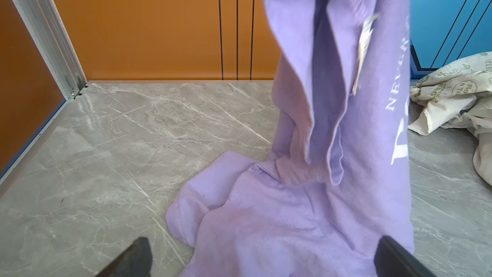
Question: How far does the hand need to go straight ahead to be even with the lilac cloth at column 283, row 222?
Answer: Roughly 13.5 cm.

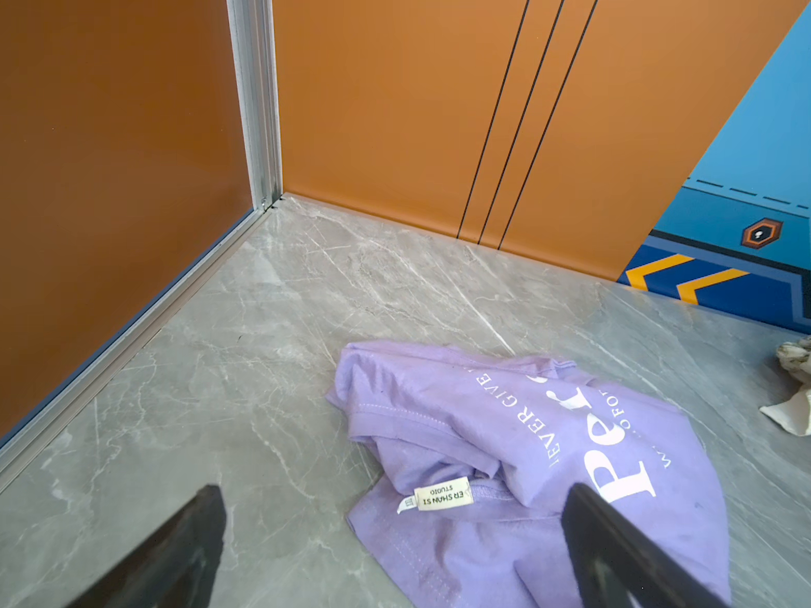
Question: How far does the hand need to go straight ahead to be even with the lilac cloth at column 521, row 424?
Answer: Roughly 12.5 cm.

